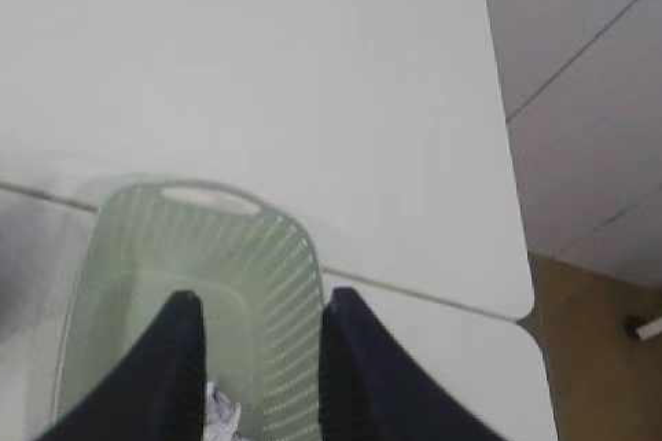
From the end effector fingertips to the basket @ [284, 276] it is 36.0 cm.
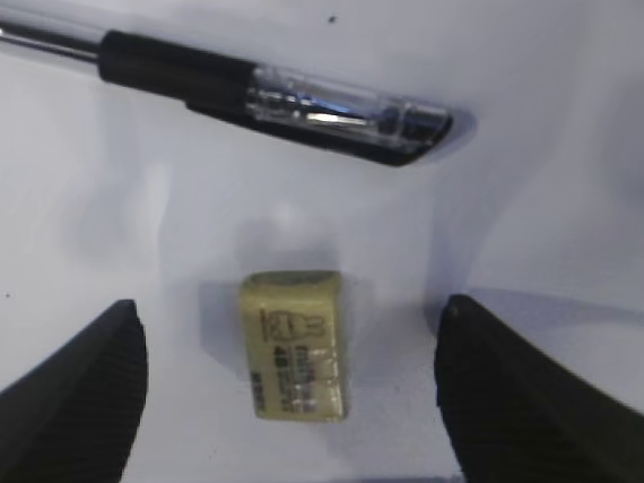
From the end effector fingertips to the eraser it is 0.7 cm.
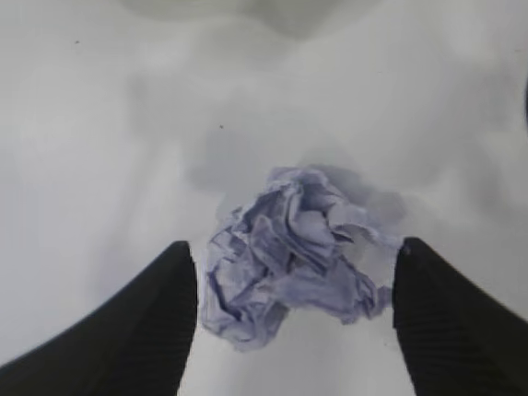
From the end effector fingertips to the paper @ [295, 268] it is 2.0 cm.
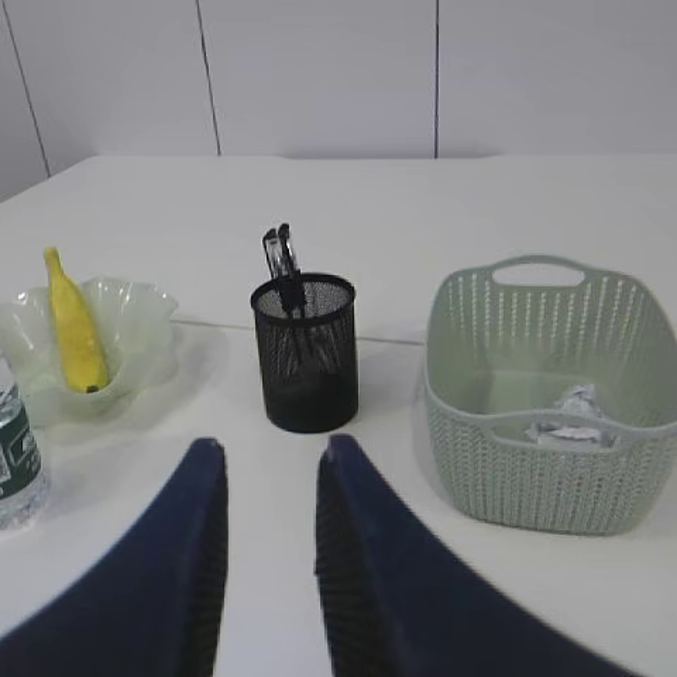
From the end effector fingertips to the pen holder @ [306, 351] it is 39.8 cm.
